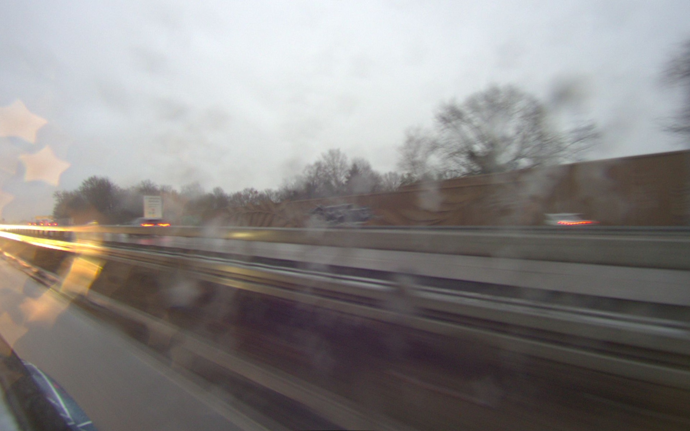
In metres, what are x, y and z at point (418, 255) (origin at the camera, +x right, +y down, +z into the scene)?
(0.72, 0.37, 3.28)

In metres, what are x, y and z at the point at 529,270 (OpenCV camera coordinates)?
(1.41, 0.40, 2.65)

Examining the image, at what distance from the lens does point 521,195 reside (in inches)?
702

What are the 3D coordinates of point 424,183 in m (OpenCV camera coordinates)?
(9.53, -3.36, 40.10)

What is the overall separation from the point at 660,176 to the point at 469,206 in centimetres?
1275

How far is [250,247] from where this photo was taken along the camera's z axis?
5221mm

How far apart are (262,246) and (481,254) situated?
295 centimetres

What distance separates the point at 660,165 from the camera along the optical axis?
2203 centimetres

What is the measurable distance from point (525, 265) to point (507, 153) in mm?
32237

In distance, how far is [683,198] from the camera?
20452 millimetres

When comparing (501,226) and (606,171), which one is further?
(606,171)

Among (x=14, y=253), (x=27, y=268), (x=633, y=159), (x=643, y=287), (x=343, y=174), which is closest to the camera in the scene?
(x=643, y=287)

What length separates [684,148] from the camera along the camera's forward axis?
21077 millimetres

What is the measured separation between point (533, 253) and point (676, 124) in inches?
1187

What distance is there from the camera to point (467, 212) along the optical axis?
20261mm

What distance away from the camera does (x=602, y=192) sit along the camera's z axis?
24.7m

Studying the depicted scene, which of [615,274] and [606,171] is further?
[606,171]

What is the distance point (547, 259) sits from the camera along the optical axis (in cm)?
261

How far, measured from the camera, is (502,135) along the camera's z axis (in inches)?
1336

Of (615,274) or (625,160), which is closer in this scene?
(615,274)

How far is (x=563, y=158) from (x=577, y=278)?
34.3 m

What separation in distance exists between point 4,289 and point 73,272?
200cm

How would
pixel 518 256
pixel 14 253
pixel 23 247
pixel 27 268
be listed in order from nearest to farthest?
pixel 518 256 → pixel 27 268 → pixel 14 253 → pixel 23 247
